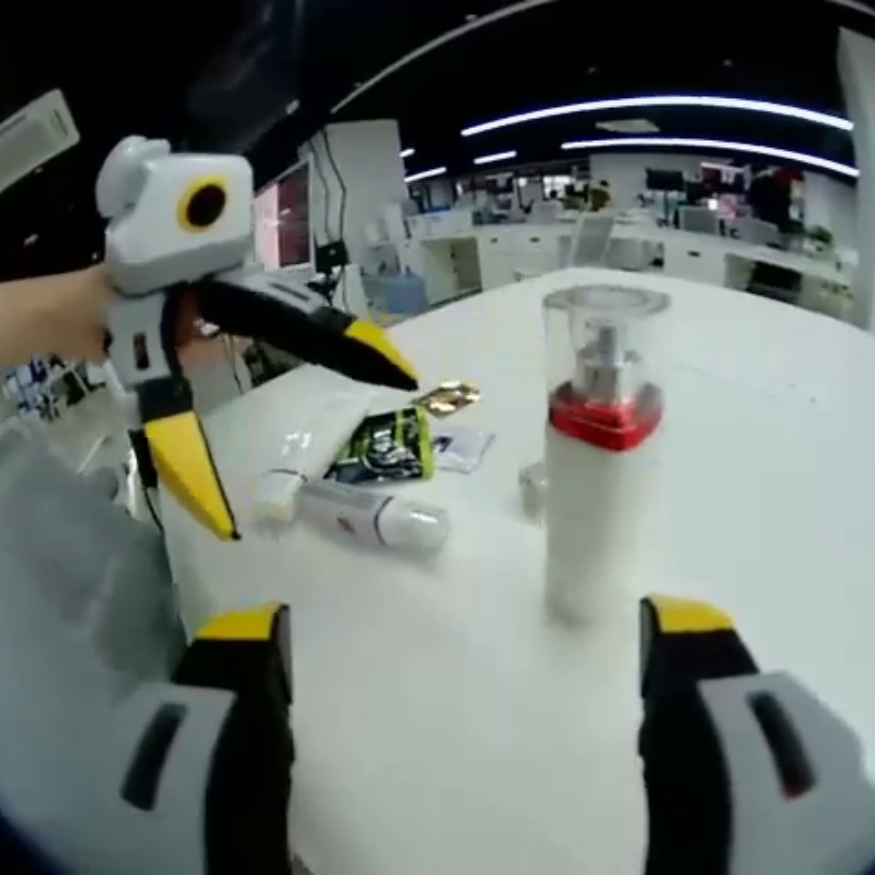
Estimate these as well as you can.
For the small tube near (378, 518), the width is 3.6cm.
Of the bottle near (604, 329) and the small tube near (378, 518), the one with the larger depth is the small tube.
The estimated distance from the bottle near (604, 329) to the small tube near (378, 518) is 18.7cm.
